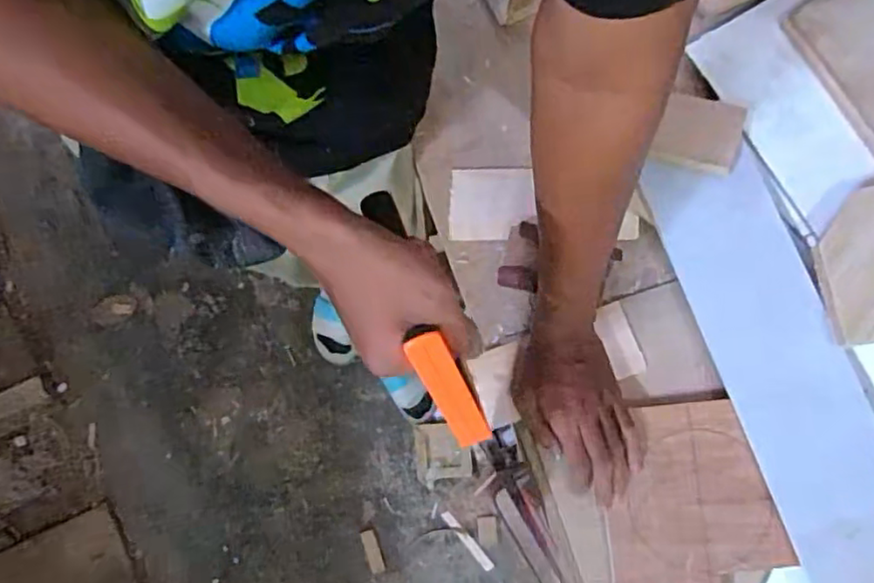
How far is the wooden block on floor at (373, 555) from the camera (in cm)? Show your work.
Edge pixels: (365, 529), (380, 575)
True span ≈ 10.6 cm
Span in pixels = √((380 - 365)² + (575 - 529)²) = 48 px
Focal length ≈ 620 px
Distance from the camera = focal length × true span / span in pixels = 620 × 10.6 / 48 = 136.9 cm
